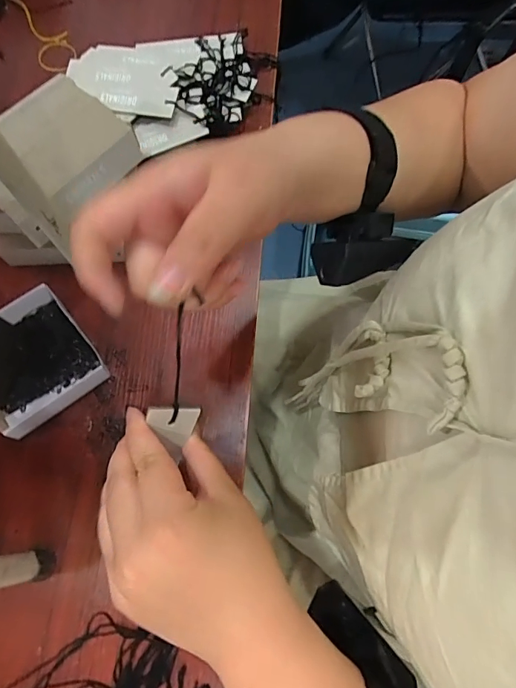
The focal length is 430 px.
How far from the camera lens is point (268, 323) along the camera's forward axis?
56.6 cm

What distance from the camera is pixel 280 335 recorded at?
55.1 cm

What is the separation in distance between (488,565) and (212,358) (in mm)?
264

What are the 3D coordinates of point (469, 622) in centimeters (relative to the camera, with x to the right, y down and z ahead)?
(8.3, 11.1, 18.2)

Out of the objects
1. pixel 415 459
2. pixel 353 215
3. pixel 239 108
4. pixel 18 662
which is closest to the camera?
pixel 415 459

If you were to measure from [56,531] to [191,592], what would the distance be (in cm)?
20.9

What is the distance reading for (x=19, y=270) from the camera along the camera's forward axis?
0.417 meters

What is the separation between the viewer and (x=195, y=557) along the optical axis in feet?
0.638

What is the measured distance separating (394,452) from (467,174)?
230 millimetres

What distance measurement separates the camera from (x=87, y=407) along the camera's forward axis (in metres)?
0.376

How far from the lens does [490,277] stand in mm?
202

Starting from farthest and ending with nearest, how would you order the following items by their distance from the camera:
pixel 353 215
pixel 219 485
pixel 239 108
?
1. pixel 239 108
2. pixel 353 215
3. pixel 219 485

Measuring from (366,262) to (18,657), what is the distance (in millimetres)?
387

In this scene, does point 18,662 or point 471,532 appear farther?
point 18,662

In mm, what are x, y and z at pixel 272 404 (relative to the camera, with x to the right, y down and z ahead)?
(13, 73, 537)

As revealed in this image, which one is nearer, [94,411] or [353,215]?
[353,215]

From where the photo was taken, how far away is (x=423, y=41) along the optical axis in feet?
3.868

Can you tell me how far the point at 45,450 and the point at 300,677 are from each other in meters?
0.265

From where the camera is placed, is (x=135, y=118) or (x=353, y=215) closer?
(x=353, y=215)

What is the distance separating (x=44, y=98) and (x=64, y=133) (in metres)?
0.041

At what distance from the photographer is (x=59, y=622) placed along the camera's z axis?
0.325 meters

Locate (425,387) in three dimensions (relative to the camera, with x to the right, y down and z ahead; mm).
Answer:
(79, 20, 215)

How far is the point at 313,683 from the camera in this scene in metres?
0.212
